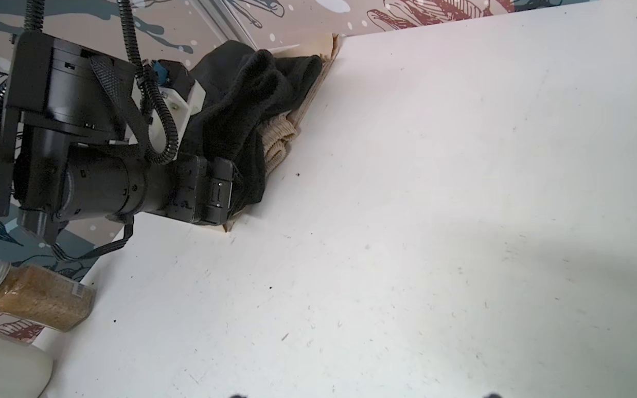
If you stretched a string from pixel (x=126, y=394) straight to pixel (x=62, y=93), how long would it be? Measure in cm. 29.1 cm
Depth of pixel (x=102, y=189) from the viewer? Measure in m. 0.300 m
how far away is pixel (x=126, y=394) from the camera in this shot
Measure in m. 0.391 m
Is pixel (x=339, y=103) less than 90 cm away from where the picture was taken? yes
